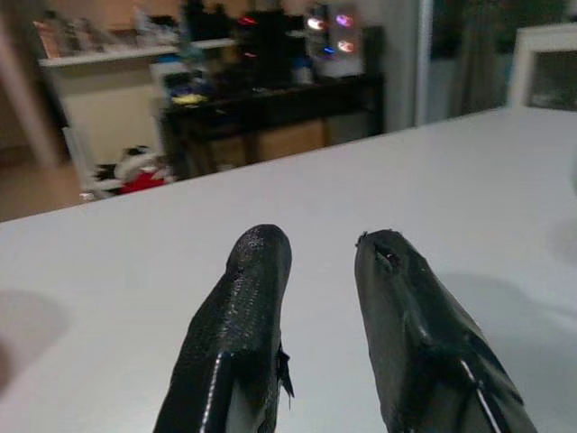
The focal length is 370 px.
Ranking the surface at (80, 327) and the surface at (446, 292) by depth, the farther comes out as the surface at (80, 327).
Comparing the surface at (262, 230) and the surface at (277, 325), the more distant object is the surface at (262, 230).
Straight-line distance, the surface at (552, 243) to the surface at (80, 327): 45.4 cm.
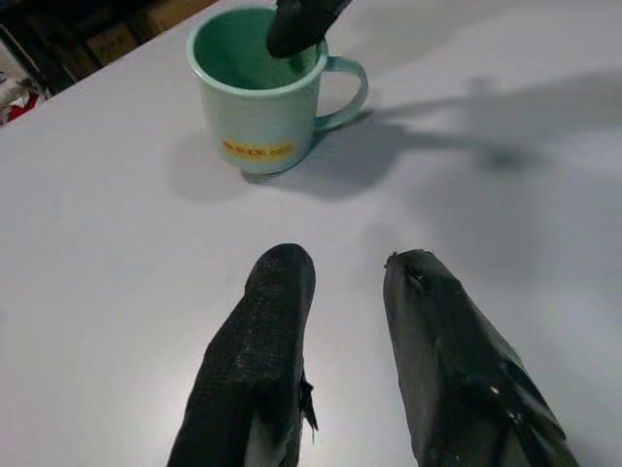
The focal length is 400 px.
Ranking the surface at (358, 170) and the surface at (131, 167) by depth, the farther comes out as the surface at (131, 167).
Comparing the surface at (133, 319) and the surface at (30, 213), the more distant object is the surface at (30, 213).
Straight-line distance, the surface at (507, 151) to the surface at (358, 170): 9.5 cm.
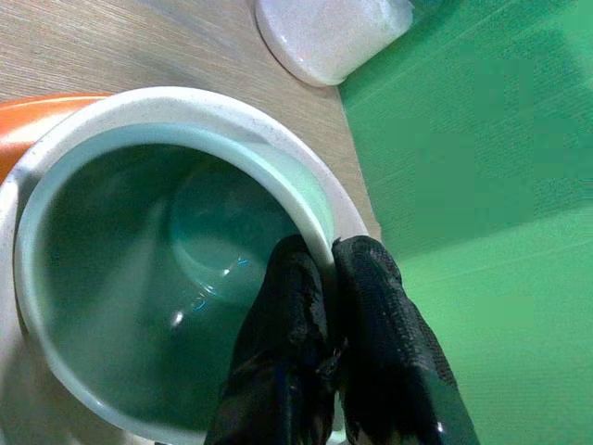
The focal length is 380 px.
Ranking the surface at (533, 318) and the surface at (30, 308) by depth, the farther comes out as the surface at (533, 318).
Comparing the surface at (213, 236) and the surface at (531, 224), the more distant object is the surface at (531, 224).
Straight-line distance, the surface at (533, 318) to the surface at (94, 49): 32.6 cm.
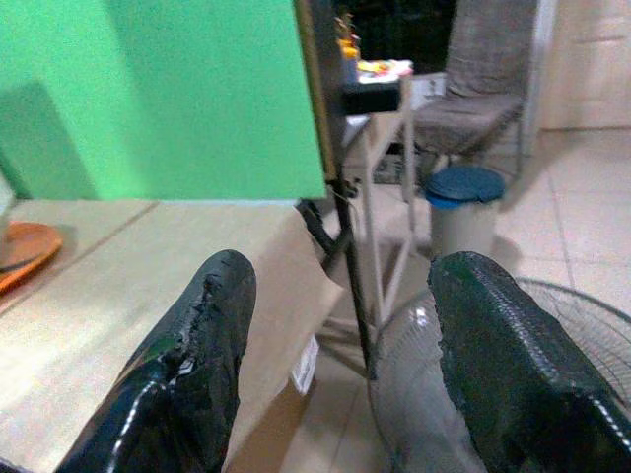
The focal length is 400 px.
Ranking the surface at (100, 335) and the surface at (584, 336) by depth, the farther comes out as the surface at (584, 336).
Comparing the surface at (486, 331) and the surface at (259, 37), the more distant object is the surface at (259, 37).
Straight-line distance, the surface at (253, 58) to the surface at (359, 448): 81.4 cm.
